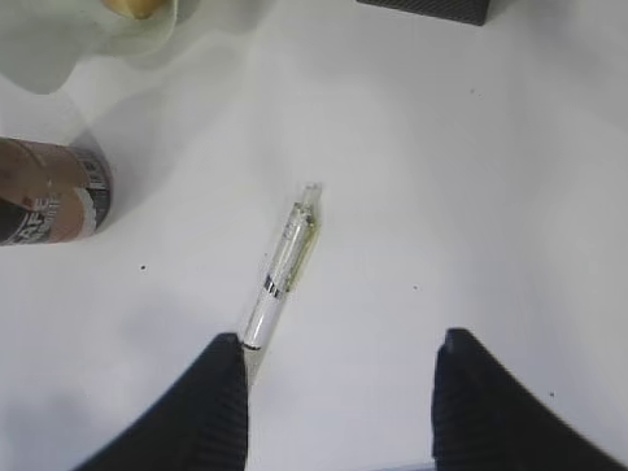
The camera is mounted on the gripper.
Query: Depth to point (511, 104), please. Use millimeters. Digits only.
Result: 318
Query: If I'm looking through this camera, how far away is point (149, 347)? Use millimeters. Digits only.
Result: 395
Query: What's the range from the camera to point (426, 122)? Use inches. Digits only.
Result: 13.1
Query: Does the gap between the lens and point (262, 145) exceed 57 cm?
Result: No.
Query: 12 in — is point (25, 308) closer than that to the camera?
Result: No.
